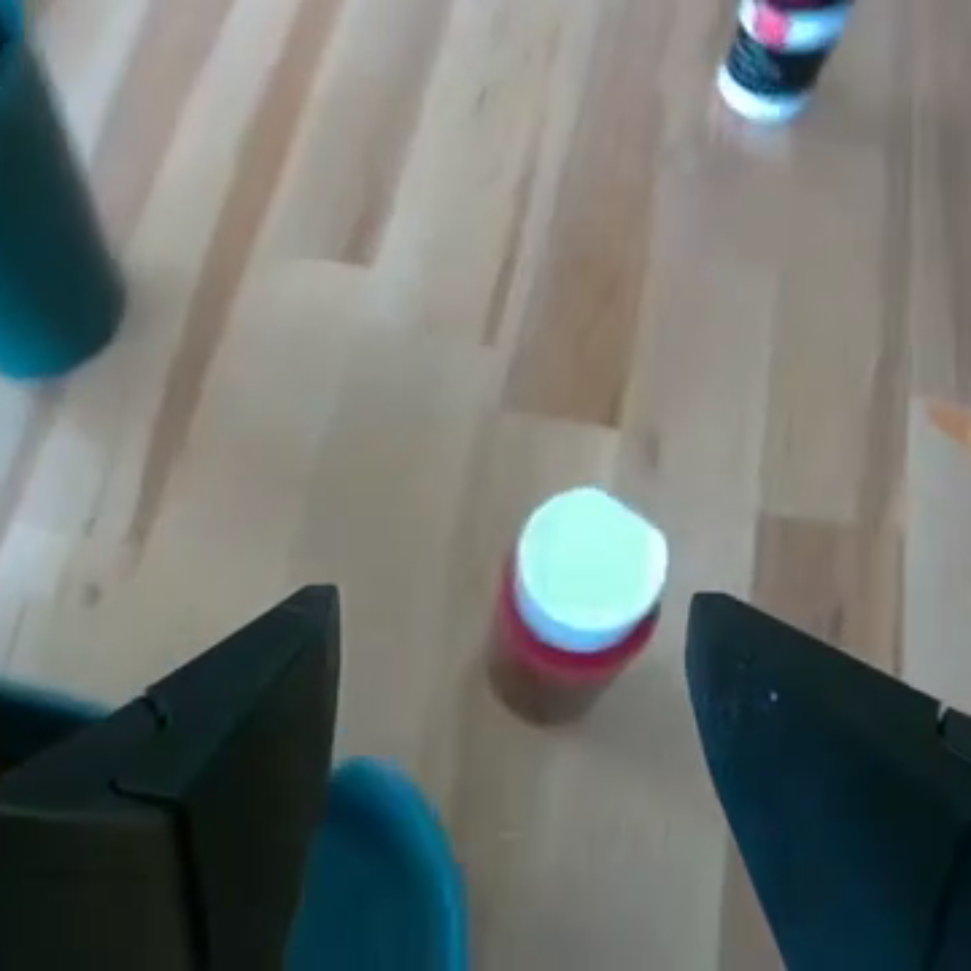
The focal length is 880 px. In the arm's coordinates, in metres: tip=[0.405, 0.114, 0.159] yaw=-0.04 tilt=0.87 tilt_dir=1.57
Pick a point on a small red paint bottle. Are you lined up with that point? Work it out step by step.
Small red paint bottle: at (578, 619)
Where the gripper would land if lowered vertically: (505, 826)
Gap right in the image ≈ 0.011 m
Gap up in the image ≈ 0.018 m
Image right, in the arm's axes = (cos(yaw), sin(yaw)) = (cos(-0.04), sin(-0.04)) = (0.999, -0.040)
Image up, in the arm's axes = (-sin(yaw), cos(yaw)) = (0.040, 0.999)
Move = gap right × image right + gap up × image up = 0.011 × (0.999, -0.040) + 0.018 × (0.040, 0.999) = (0.012, 0.018) m
New position = tip + move = (0.405, 0.114) + (0.012, 0.018) = (0.417, 0.132) m
Length of the move = √(0.012² + 0.018²) = 0.022 m
Lined up (within 0.02 m)? 0.022 ≥ 0.02, so no
